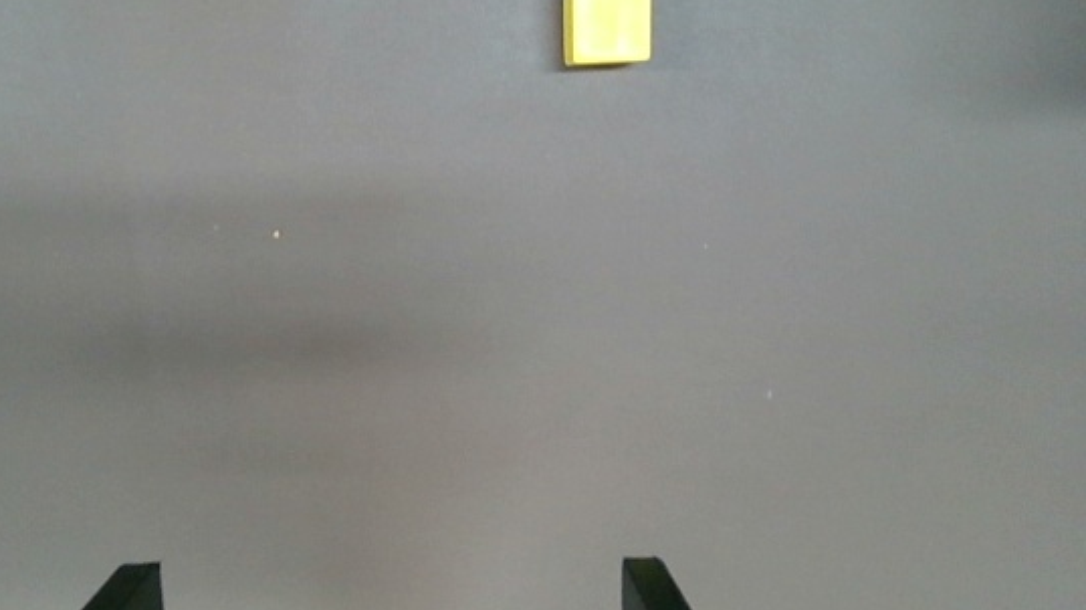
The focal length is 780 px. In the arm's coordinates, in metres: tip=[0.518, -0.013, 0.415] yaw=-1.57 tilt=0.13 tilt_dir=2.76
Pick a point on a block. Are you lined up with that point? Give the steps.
Block: pixel (608, 21)
Where the gripper would land: (451, 238)
Gap right in the image ≈ 0.102 m
Gap up in the image ≈ 0.144 m
Image right, in the arm's axes = (cos(yaw), sin(yaw)) = (cos(-1.57), sin(-1.57)) = (0.001, -1.000)
Image up, in the arm's axes = (-sin(yaw), cos(yaw)) = (1.000, 0.001)
Move = gap right * image right + gap up * image up = 0.102 * (0.001, -1.000) + 0.144 * (1.000, 0.001) = (0.144, -0.102) m
New position = tip + move = (0.518, -0.013) + (0.144, -0.102) = (0.662, -0.115) m
Distance to move = sqrt(0.144^2 + (-0.102)^2) = 0.176 m
Lined up (within 0.02 m)? 0.176 >= 0.02, so no
